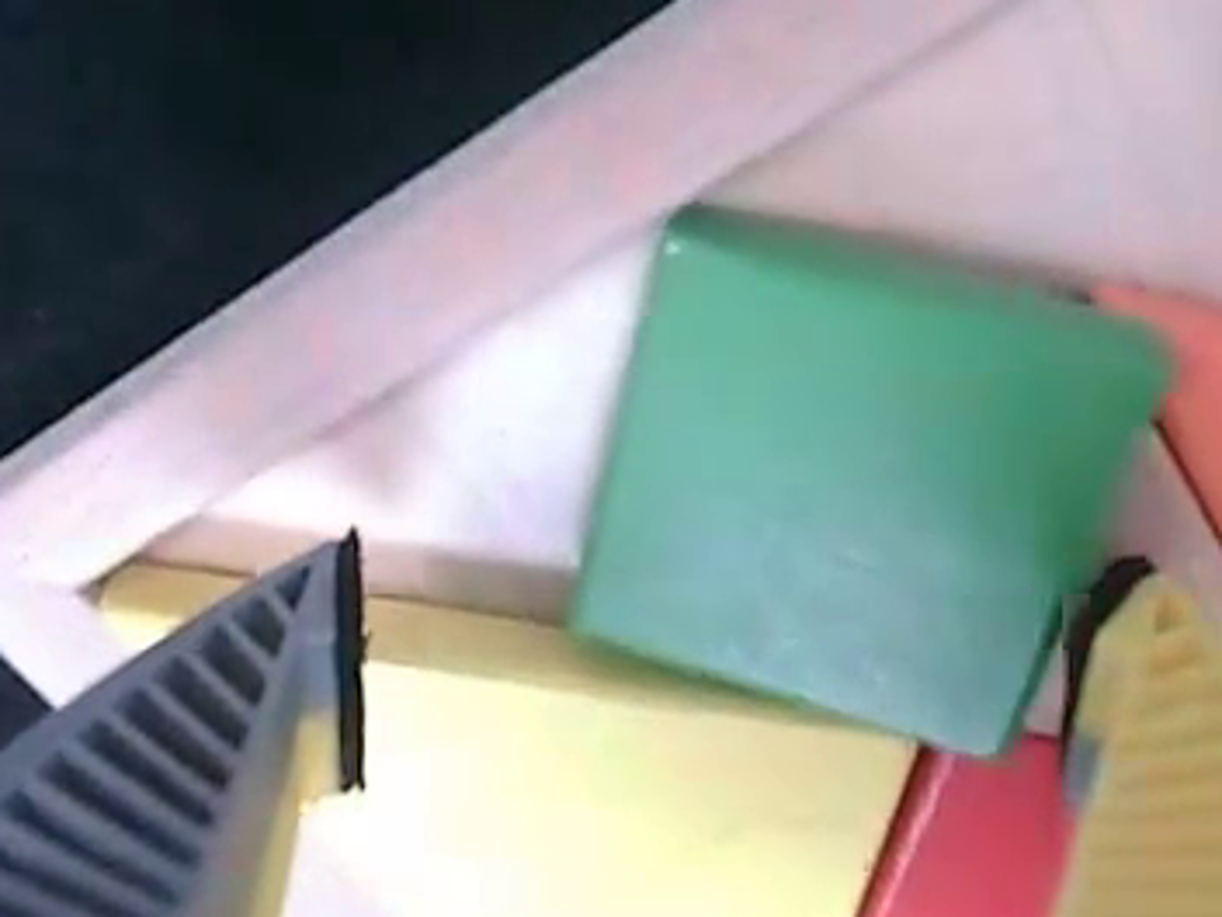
Input: Tell me the width of the green square in the real world. (Unit: centimetres)
Output: 4.0
Input: At what distance from the camera does the green square appear (centimetres)?
Output: 12.4
